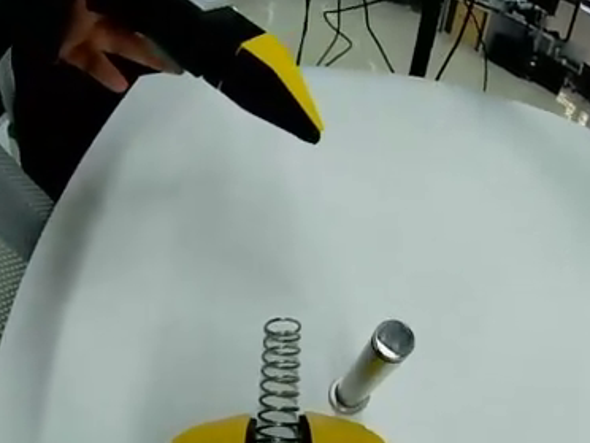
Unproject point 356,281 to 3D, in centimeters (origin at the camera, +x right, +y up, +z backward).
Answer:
(3.0, -2.9, -16.1)

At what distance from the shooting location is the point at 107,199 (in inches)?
7.64

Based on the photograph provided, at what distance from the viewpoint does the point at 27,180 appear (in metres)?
0.179

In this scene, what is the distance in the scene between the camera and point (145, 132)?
25.3cm

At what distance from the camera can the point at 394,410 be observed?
11.6 cm

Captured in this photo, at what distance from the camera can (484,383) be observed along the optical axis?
12.4cm

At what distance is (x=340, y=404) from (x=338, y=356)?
0.070 feet

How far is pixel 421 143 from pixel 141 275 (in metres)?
0.231

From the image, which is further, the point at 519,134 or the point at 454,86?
the point at 454,86

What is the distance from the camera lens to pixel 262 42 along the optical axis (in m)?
0.119

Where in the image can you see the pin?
(373, 367)

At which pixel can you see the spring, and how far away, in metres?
(283, 377), 0.121 metres

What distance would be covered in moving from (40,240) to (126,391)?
12.2cm

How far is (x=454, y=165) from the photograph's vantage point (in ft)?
0.803

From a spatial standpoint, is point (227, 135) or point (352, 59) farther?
point (352, 59)

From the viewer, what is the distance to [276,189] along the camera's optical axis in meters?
0.205

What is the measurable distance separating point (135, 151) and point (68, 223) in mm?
80

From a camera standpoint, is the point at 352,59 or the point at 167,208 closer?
the point at 167,208

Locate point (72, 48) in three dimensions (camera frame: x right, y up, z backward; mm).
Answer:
(-121, 105, -141)
